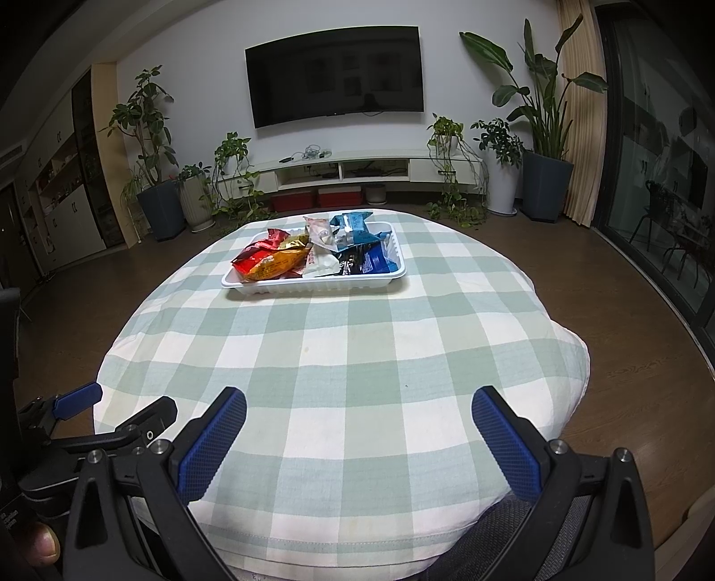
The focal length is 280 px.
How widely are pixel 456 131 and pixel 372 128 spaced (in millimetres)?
651

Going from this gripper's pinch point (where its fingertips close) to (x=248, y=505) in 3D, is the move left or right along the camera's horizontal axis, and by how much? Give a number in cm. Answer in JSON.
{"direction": "left", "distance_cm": 8.9}

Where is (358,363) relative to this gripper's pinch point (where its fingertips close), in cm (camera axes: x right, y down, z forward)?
(-0.1, 1.9, 15.9)

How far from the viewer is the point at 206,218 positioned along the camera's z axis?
2.017m

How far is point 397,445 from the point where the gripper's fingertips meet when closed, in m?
0.118

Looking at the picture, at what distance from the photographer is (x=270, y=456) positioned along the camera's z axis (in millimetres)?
206

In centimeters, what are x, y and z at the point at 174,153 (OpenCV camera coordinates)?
(-170.2, -144.9, 179.9)

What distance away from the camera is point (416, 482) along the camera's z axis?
180mm

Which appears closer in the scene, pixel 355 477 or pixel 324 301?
pixel 355 477

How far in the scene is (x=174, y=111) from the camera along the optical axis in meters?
1.563

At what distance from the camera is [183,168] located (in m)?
1.770

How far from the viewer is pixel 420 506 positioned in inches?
6.36

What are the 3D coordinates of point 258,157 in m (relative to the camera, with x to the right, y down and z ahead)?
(-0.834, -1.282, 1.930)

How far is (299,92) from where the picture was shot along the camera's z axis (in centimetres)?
157.3

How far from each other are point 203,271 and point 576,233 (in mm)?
2392

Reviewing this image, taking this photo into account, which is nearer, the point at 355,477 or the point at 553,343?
the point at 355,477

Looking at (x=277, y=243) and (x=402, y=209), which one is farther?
(x=402, y=209)

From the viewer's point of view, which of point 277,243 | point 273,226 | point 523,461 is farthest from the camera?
point 273,226

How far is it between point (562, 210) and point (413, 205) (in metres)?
1.446

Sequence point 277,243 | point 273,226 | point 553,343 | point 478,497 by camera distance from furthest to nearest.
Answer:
point 273,226 > point 277,243 > point 553,343 > point 478,497

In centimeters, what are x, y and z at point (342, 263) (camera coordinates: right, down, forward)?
(-2.3, -7.1, 40.7)

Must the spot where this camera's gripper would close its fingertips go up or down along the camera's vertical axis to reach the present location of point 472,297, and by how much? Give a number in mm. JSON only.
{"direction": "up", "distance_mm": 55}

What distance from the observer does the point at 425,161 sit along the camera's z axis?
166.7cm

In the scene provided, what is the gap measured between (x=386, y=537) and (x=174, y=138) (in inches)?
114.79

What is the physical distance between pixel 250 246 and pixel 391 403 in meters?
0.332

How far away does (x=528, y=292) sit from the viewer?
0.357 metres
